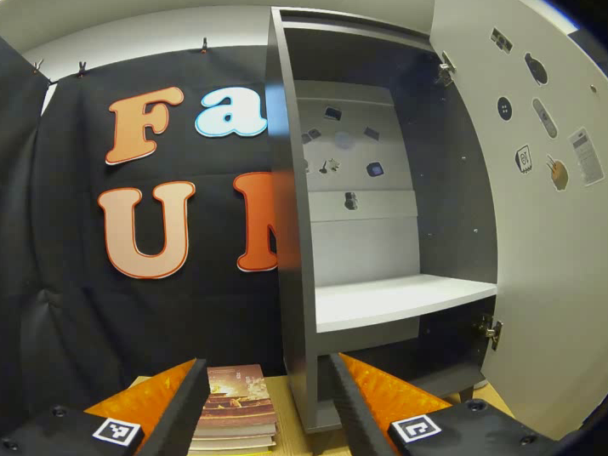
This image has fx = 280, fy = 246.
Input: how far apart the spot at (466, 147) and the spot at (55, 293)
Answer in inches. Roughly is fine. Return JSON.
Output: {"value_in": 46}
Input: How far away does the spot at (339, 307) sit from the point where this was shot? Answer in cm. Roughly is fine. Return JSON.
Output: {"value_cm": 39}
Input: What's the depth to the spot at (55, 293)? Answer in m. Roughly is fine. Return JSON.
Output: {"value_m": 0.55}
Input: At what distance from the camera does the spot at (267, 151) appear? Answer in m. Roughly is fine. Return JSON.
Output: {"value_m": 0.74}
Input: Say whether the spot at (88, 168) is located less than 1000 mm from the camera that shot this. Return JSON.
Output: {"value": true}
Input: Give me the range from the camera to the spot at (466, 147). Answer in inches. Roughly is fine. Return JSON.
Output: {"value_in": 18}
